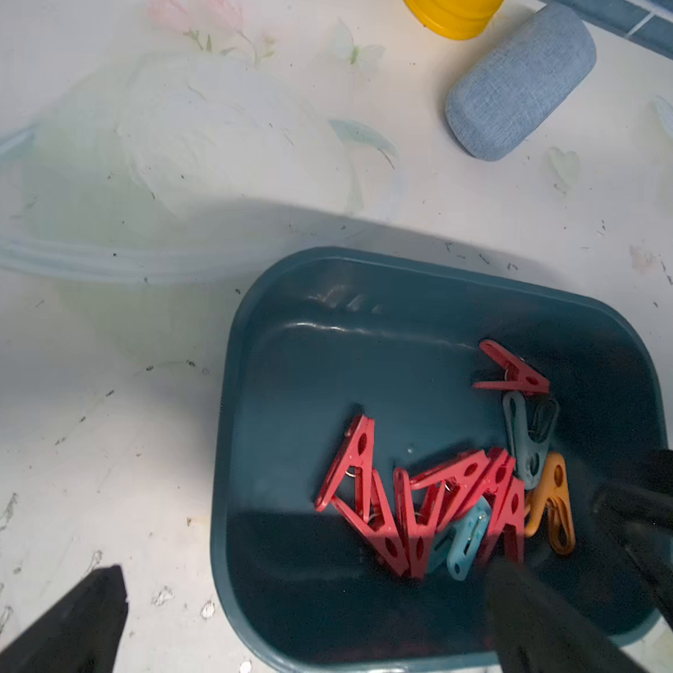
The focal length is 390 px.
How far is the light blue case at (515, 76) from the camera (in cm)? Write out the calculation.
Actual size ~ 5.9 cm
Edge pixels: (492, 51), (550, 112)
Size in the image = sqrt((550 - 492)**2 + (112 - 51)**2) = 84 px
Depth = focal length * actual size / size in the image = 390 * 5.9 / 84 = 27.4 cm
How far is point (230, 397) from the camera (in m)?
0.153
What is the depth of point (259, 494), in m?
0.212
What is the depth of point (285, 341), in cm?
22.9
